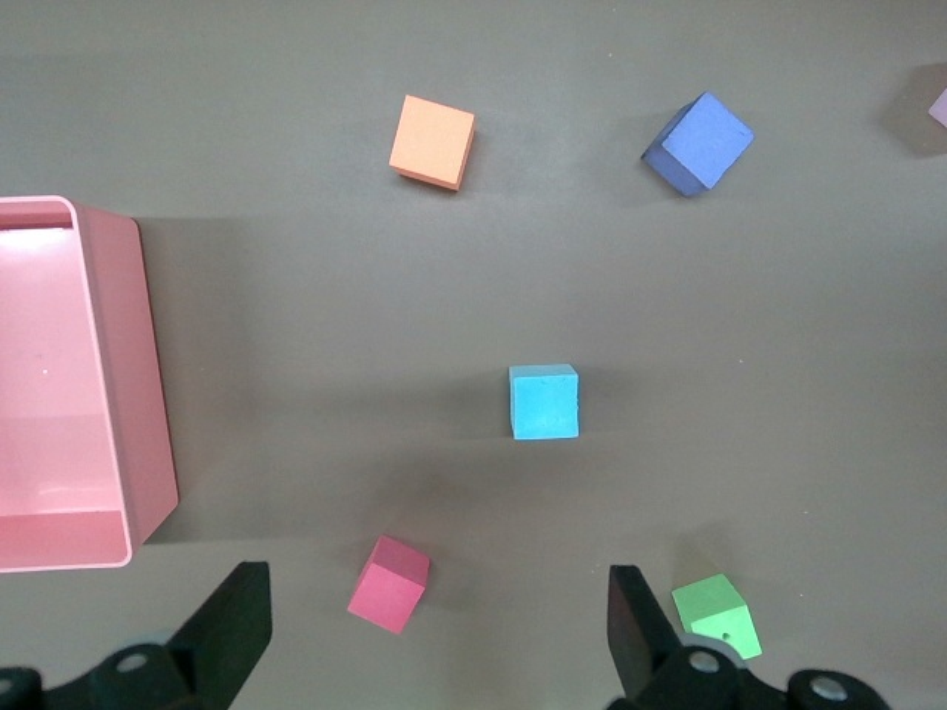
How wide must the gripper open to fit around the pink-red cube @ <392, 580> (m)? 0.061 m
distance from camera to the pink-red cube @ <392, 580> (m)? 0.558 m
